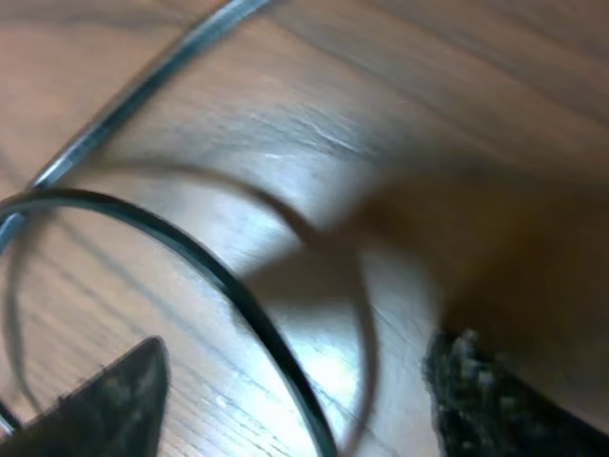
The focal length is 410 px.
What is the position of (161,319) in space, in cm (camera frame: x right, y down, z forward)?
(-4.3, 2.7, 12.2)

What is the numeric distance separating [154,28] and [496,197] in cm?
8.8

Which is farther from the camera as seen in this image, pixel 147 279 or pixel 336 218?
pixel 147 279

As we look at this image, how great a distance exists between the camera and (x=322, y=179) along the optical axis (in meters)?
0.095

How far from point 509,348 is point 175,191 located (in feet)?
0.290

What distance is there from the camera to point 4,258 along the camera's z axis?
0.138 meters

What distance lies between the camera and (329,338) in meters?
0.104

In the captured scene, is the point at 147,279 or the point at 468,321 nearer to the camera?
the point at 468,321

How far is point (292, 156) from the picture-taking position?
9.5 cm

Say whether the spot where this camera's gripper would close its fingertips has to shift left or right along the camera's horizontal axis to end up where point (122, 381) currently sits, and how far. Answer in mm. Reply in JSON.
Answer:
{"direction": "left", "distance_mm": 30}

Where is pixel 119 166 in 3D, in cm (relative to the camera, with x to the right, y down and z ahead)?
(-5.1, -1.7, 11.2)

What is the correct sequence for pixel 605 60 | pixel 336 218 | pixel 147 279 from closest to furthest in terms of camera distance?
1. pixel 605 60
2. pixel 336 218
3. pixel 147 279

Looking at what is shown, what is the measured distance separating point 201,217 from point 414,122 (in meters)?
0.058

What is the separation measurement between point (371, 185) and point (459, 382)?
45 millimetres

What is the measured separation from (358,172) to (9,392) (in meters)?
0.164

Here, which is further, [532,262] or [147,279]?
[147,279]

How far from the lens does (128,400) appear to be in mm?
75

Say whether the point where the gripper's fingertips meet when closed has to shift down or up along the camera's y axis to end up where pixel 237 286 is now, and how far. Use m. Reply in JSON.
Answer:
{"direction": "up", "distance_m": 0.019}

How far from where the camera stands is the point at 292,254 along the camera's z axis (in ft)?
0.334

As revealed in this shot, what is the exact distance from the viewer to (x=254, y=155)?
0.098m

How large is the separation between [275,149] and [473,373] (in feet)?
0.207

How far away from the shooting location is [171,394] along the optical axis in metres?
0.128

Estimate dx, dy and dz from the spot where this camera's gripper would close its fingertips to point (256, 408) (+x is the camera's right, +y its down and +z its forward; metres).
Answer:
(-0.011, 0.017, 0.023)

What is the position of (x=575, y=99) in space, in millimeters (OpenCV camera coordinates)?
(49, -23, 75)

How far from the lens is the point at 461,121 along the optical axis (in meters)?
0.082

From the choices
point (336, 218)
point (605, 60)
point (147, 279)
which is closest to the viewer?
point (605, 60)

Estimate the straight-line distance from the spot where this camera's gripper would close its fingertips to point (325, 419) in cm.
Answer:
2.5
